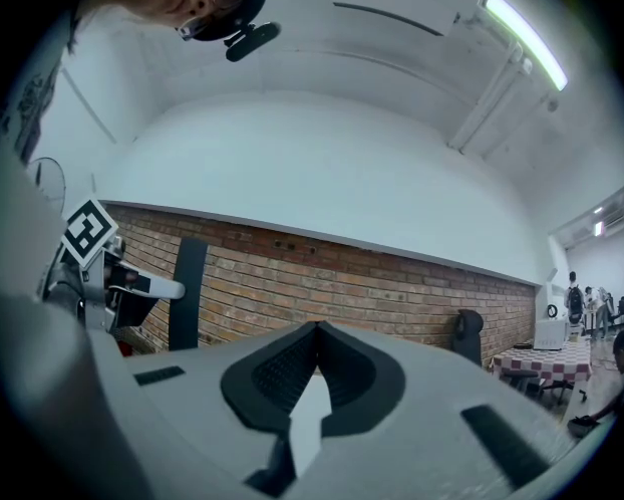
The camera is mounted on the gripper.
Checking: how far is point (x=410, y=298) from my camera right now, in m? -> The camera is 0.740 meters from point (x=410, y=298).
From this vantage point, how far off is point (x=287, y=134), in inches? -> Maybe 37.2 inches.
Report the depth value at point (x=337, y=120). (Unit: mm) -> 1035 millimeters.
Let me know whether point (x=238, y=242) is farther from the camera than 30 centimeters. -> Yes.
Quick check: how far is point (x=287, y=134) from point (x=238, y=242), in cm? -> Best guess: 85.4 centimeters.
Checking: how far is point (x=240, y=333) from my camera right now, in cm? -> That's 65.8 centimeters.
